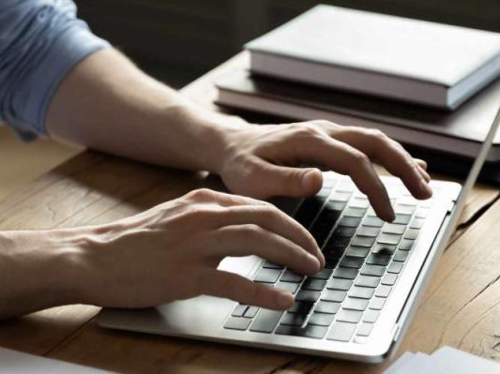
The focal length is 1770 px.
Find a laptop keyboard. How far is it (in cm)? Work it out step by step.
Pixel: (344, 271)
Opposite edges: (275, 333), (408, 194)
Size in pixels = √((408 − 275)² + (333 − 194)²) = 192 px
True size ≈ 14.9 cm
Depth = focal length × true size / size in pixels = 1770 × 14.9 / 192 = 137.4 cm
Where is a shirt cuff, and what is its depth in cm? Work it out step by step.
Pixel: (58, 70)
Opposite edges: (21, 136), (85, 27)
Size in pixels = √((85 − 21)² + (136 − 27)²) = 126 px
True size ≈ 12.1 cm
Depth = focal length × true size / size in pixels = 1770 × 12.1 / 126 = 170.0 cm
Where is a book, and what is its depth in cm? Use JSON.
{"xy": [421, 122], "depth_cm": 159.3}
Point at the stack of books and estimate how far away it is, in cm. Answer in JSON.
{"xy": [402, 82], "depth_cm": 161.6}
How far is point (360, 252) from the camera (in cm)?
139.7
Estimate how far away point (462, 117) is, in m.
1.601
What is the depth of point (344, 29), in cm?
174.4
